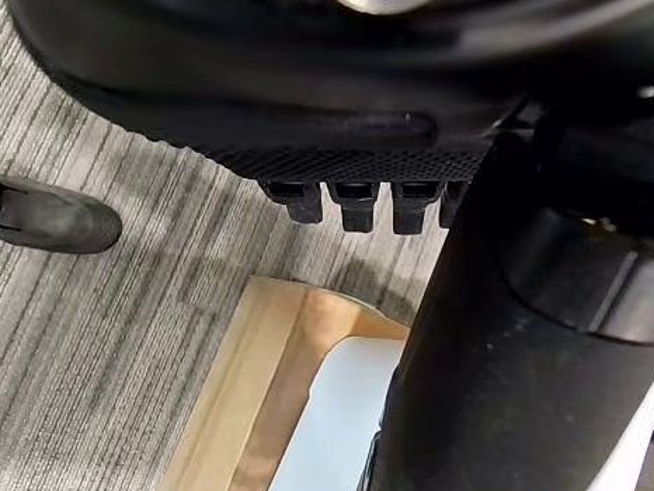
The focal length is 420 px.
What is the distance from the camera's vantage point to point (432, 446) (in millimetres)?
72

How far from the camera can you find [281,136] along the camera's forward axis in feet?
0.212

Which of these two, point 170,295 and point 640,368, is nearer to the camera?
point 640,368

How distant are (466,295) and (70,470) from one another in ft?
1.840

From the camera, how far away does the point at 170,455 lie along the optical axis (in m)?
0.525

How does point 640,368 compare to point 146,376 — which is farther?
point 146,376

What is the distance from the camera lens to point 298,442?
0.380 metres

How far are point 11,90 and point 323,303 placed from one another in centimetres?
35.7

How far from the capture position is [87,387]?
19.22 inches

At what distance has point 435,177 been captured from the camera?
98mm

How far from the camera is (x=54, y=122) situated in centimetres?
46.6

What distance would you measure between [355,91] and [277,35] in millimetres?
11

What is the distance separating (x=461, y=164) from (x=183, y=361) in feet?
1.645

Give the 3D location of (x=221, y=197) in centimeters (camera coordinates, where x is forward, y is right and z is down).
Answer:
(53.2, -12.3, -5.6)

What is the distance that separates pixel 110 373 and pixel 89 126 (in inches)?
10.25

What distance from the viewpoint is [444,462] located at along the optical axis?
0.234 feet

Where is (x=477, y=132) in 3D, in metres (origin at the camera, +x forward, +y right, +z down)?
(0.059, 0.022, -0.016)

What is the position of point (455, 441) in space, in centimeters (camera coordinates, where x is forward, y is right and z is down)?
(6.9, 2.2, 3.4)

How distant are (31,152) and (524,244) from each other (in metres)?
0.517

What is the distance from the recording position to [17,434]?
18.37 inches

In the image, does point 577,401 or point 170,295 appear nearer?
point 577,401
